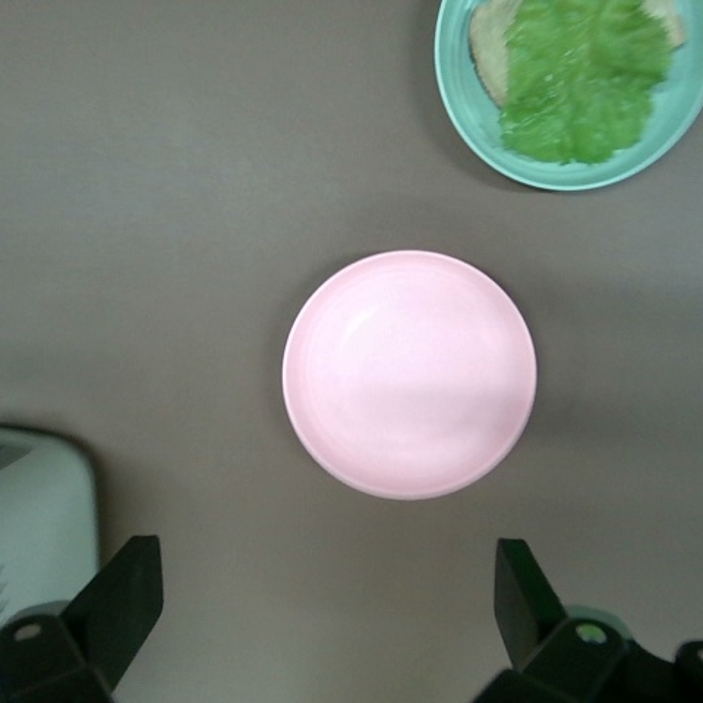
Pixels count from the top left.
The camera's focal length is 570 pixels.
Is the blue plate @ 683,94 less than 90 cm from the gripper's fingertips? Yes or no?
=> Yes.
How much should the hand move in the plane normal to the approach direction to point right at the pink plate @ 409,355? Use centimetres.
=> 4.7 cm right, 3.8 cm up.
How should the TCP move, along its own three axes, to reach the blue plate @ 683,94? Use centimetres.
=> 24.2 cm right, 23.1 cm up, 26.5 cm forward.
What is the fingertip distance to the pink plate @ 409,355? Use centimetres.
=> 31.4 cm.
